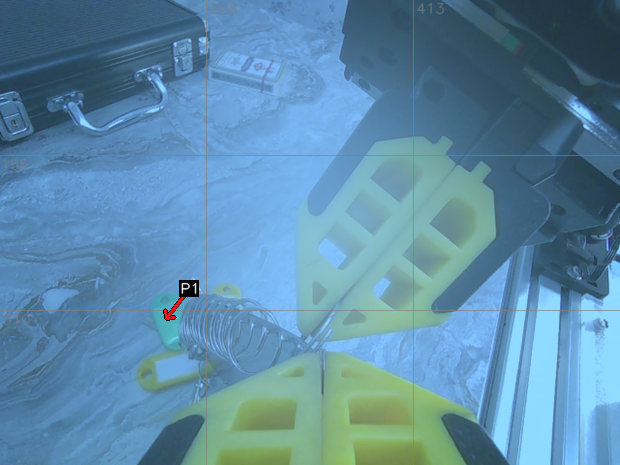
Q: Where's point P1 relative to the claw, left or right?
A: Left
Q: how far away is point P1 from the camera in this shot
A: 0.252 m
